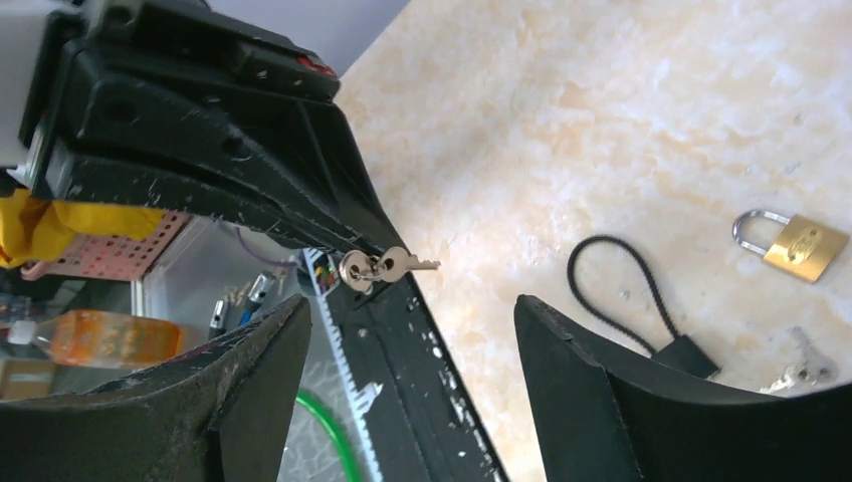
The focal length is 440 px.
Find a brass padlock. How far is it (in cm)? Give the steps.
Pixel: (809, 243)
Edge pixels: (777, 267), (797, 215)
Apparent size = √((797 − 777)² + (267 − 215)²) = 56 px
Physical size ≈ 3.7 cm
Distance from the camera = focal length × physical size ÷ apparent size = 440 × 3.7 ÷ 56 = 29.1 cm
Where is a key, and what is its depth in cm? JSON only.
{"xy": [398, 261], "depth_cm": 17.9}
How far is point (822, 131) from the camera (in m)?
0.302
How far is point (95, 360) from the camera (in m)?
0.612
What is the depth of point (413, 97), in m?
0.562
